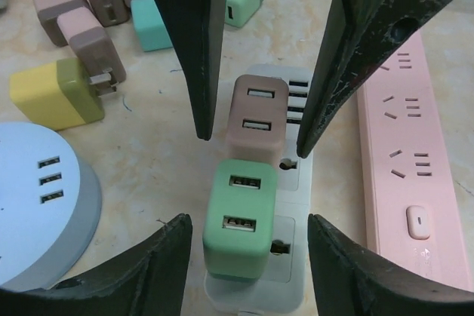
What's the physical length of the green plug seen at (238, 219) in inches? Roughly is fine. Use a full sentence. The physical length of the green plug seen at (238, 219) comes to roughly 2 in.
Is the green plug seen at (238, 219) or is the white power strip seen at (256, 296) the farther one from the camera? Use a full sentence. Given the green plug seen at (238, 219) and the white power strip seen at (256, 296), the farther one from the lens is the white power strip.
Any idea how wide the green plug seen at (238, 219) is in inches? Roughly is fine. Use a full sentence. The green plug seen at (238, 219) is approximately 1 in in width.
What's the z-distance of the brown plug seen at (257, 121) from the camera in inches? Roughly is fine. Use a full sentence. The brown plug seen at (257, 121) appears at a camera distance of 6 in.
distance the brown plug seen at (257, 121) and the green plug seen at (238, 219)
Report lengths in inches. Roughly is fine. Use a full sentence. The Euclidean distance from the brown plug seen at (257, 121) to the green plug seen at (238, 219) measures 2 in.
